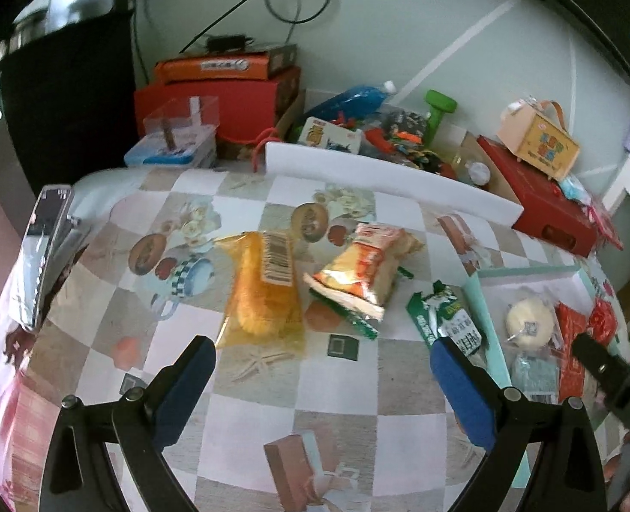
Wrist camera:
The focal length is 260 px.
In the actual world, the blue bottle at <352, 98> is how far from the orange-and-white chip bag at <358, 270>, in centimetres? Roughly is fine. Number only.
44
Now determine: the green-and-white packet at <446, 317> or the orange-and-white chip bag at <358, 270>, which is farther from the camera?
green-and-white packet
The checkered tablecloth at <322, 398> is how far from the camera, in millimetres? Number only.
173
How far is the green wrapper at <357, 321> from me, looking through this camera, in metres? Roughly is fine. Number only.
0.21
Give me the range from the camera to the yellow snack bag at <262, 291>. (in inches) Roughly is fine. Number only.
7
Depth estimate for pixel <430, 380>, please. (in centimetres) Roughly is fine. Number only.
19
